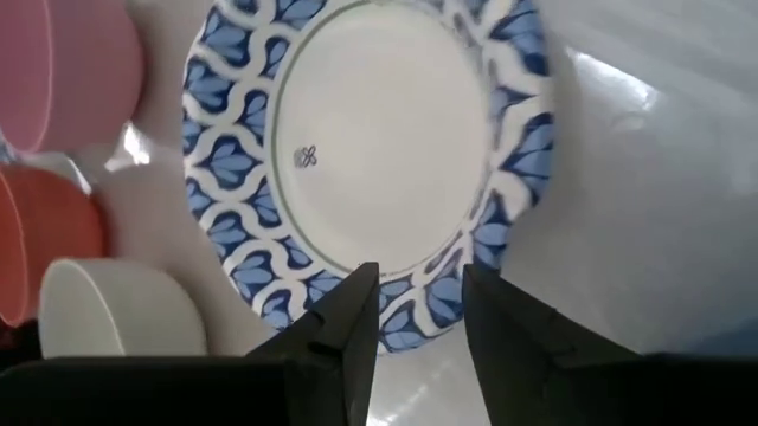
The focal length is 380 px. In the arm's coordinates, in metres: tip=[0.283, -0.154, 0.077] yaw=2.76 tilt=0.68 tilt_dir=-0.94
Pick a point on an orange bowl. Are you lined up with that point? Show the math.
Orange bowl: at (51, 220)
Going straight down, the gripper lands at: (500, 252)
Error right in the picture ≈ -0.371 m
Error up in the picture ≈ 0.007 m
Picture right, in the arm's axes = (cos(yaw), sin(yaw)) = (cos(2.76), sin(2.76)) = (-0.928, 0.372)
Picture up, in the arm's axes = (-sin(yaw), cos(yaw)) = (-0.372, -0.928)
Move = error right × picture right + error up × picture up = -0.371 × (-0.928, 0.372) + 0.007 × (-0.372, -0.928) = (0.342, -0.145) m
Target = tip + move = (0.283, -0.154) + (0.342, -0.145) = (0.625, -0.299) m
Distance to move = √(0.342² + (-0.145)²) = 0.371 m
Lined up (within 0.02 m)? 0.371 ≥ 0.02, so no
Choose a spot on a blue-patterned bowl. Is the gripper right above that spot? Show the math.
Blue-patterned bowl: at (367, 128)
Going straight down, the gripper lands at: (500, 252)
Error right in the picture ≈ -0.065 m
Error up in the picture ≈ 0.061 m
Picture right, in the arm's axes = (cos(yaw), sin(yaw)) = (cos(2.76), sin(2.76)) = (-0.928, 0.372)
Picture up, in the arm's axes = (-sin(yaw), cos(yaw)) = (-0.372, -0.928)
Move = error right × picture right + error up × picture up = -0.065 × (-0.928, 0.372) + 0.061 × (-0.372, -0.928) = (0.038, -0.081) m
Target = tip + move = (0.283, -0.154) + (0.038, -0.081) = (0.321, -0.235) m
Distance to move = √(0.038² + (-0.081)²) = 0.089 m
Lined up (within 0.02 m)? 0.089 ≥ 0.02, so no
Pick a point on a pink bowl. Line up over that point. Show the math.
Pink bowl: at (69, 40)
Going straight down, the gripper lands at: (500, 252)
Error right in the picture ≈ -0.234 m
Error up in the picture ≈ 0.121 m
Picture right, in the arm's axes = (cos(yaw), sin(yaw)) = (cos(2.76), sin(2.76)) = (-0.928, 0.372)
Picture up, in the arm's axes = (-sin(yaw), cos(yaw)) = (-0.372, -0.928)
Move = error right × picture right + error up × picture up = -0.234 × (-0.928, 0.372) + 0.121 × (-0.372, -0.928) = (0.172, -0.199) m
Target = tip + move = (0.283, -0.154) + (0.172, -0.199) = (0.455, -0.353) m
Distance to move = √(0.172² + (-0.199)²) = 0.263 m
Lined up to begin with (within 0.02 m)? 0.263 ≥ 0.02, so no
